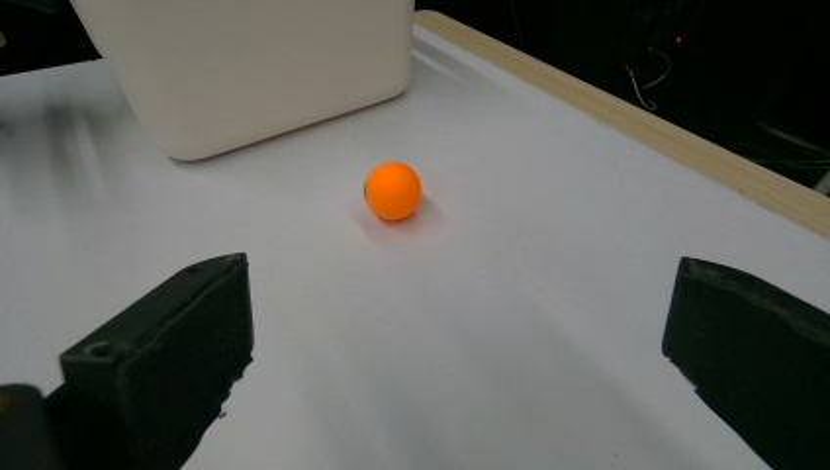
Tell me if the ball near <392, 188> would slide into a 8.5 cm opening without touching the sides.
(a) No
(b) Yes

b

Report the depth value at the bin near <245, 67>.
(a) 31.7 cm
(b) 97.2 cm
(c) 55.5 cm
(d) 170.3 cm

a

